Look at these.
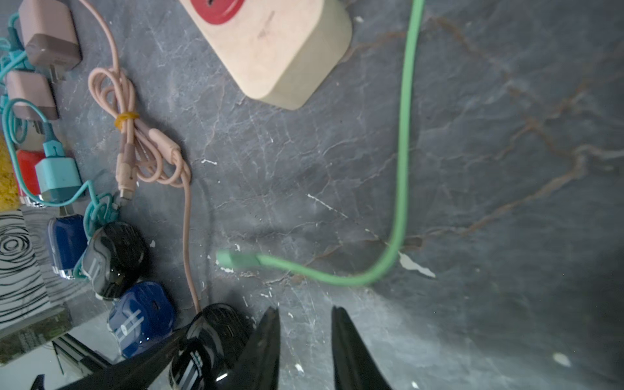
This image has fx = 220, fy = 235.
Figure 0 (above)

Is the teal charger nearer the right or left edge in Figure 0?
Left
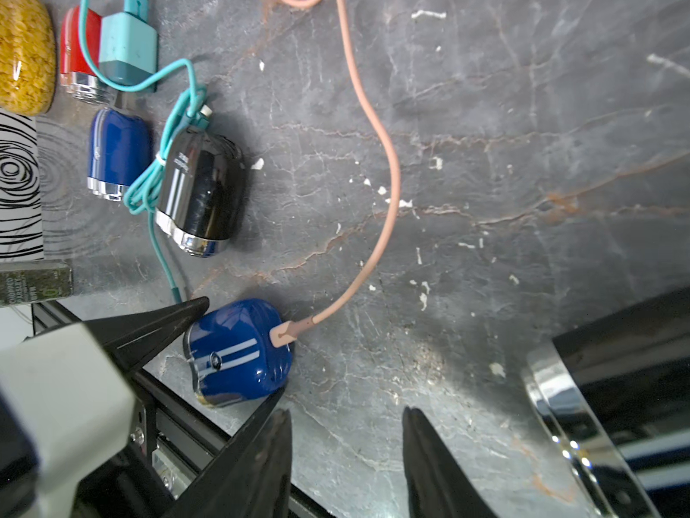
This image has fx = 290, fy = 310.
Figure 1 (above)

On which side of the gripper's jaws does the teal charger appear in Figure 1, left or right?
Left
